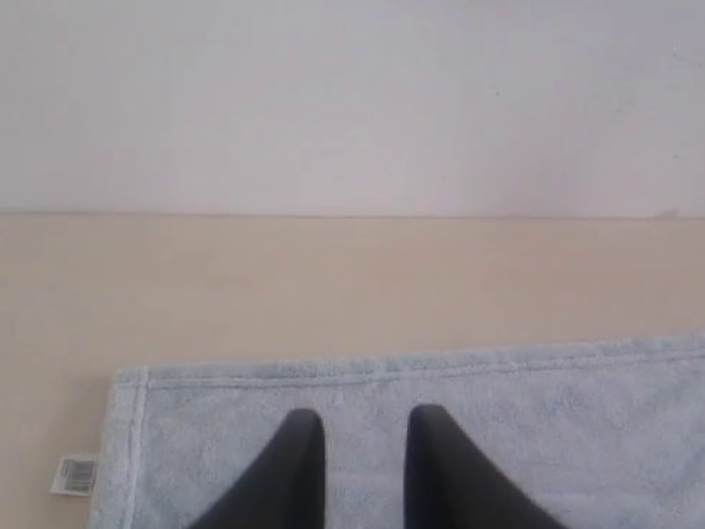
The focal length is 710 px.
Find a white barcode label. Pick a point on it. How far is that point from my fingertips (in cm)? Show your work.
Where the fingertips would meet: pixel (375, 491), depth ≈ 12.0 cm
White barcode label: pixel (74, 479), depth ≈ 40.2 cm
Forward = object depth - fingertip depth = 40.2 - 12.0 = 28.2 cm
Right of the fingertips ≈ -16.5 cm
Down from the fingertips ≈ 6.8 cm
Total distance = √(forward² + right² + down²) = √(28.2² + (-16.5)² + 6.8²) = 33.4 cm
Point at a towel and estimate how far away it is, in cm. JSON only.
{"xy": [678, 450], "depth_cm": 43.6}
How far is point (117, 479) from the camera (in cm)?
40.0
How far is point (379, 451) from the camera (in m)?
0.422
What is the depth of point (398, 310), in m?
0.523
